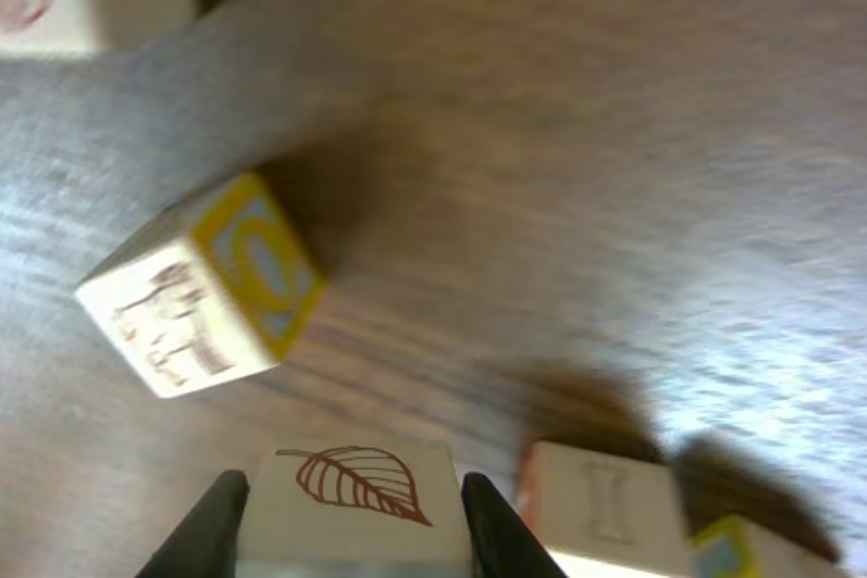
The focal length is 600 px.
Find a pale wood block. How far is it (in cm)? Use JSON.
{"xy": [353, 536], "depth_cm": 7.4}
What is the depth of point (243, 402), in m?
0.16
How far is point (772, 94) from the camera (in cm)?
9.3
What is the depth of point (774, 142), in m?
0.10
